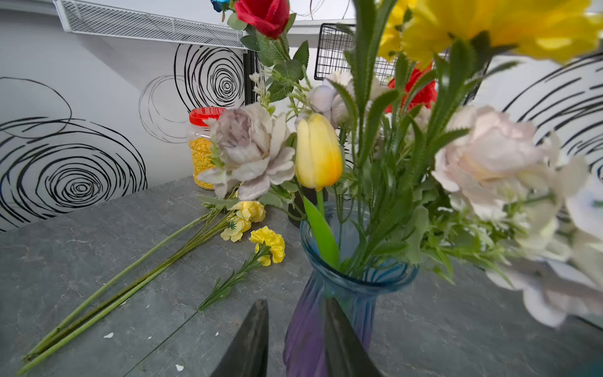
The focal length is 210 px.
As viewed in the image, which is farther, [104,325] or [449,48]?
[104,325]

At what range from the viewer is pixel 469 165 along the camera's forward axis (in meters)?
0.118

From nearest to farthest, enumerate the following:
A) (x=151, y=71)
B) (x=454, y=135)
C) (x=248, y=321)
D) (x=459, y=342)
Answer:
1. (x=248, y=321)
2. (x=454, y=135)
3. (x=459, y=342)
4. (x=151, y=71)

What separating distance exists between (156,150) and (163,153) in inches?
0.86

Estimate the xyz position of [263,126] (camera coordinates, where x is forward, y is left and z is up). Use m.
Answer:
(0.130, 0.020, 0.035)

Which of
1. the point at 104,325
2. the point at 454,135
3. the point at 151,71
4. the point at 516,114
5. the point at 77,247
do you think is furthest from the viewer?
the point at 151,71

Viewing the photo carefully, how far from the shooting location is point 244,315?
337 millimetres

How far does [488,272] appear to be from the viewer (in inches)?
4.92

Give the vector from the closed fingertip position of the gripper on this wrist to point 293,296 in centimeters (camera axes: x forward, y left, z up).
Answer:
(27.7, 0.3, -12.8)

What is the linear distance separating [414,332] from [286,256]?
0.812 ft

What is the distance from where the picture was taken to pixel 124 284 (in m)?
0.362

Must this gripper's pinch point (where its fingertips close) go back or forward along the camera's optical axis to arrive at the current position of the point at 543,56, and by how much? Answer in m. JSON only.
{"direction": "back", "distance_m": 0.020}

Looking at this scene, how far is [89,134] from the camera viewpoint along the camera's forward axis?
530 mm

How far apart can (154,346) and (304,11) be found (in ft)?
2.543

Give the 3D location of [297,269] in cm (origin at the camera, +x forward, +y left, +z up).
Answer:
(41.8, -0.4, -15.2)

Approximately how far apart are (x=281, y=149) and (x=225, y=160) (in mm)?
36

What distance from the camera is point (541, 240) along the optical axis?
106 mm

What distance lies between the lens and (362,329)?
19.8 centimetres

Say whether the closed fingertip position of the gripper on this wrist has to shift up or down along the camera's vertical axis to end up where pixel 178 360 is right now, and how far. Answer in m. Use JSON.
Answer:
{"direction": "down", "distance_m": 0.165}

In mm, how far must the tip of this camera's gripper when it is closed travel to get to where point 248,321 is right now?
26

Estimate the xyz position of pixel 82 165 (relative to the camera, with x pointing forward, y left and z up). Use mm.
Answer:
(540, 547, 54)

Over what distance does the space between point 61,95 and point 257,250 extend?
0.548 m

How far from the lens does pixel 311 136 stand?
0.430ft

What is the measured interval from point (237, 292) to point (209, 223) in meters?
0.188

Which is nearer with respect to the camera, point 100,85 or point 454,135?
point 454,135

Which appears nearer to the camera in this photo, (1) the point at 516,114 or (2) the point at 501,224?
(2) the point at 501,224

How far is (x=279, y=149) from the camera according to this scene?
136mm
